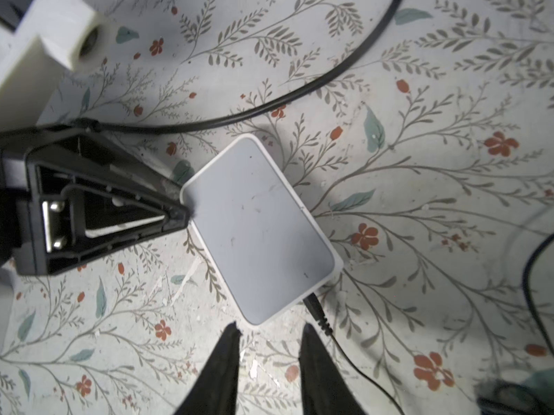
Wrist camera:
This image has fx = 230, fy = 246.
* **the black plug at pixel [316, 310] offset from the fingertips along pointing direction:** 3 cm
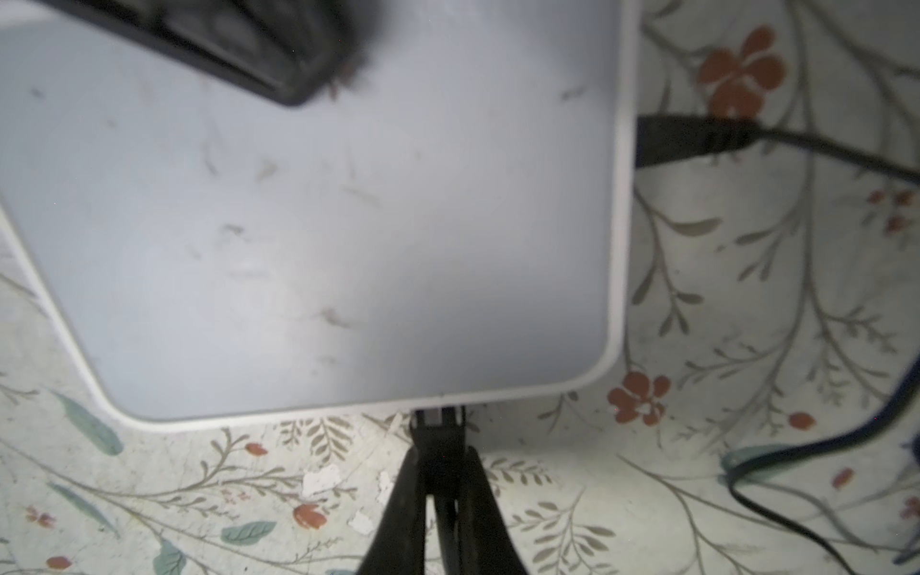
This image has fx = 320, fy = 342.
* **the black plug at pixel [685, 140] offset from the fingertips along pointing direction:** 1 cm
